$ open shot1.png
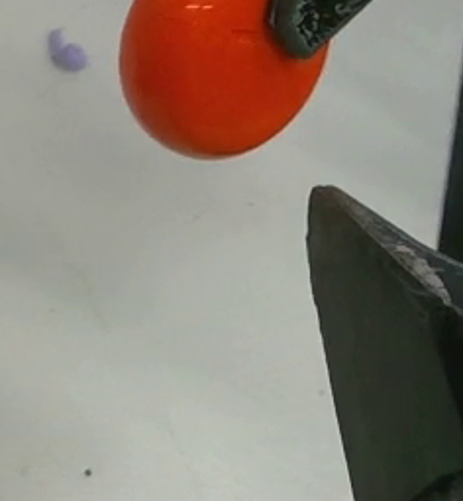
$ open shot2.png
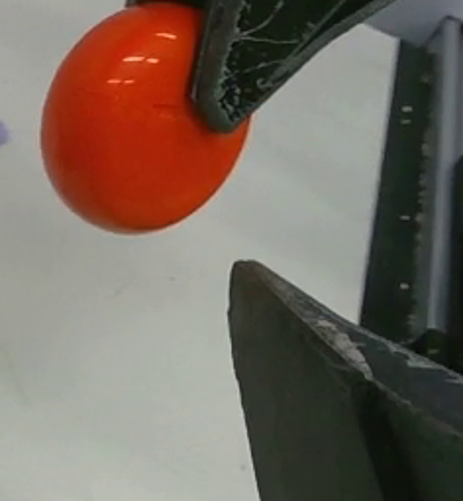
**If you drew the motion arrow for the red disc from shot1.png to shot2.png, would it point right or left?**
Left.

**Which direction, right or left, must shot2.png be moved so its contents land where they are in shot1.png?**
Right.

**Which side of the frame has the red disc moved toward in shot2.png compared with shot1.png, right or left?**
Left.

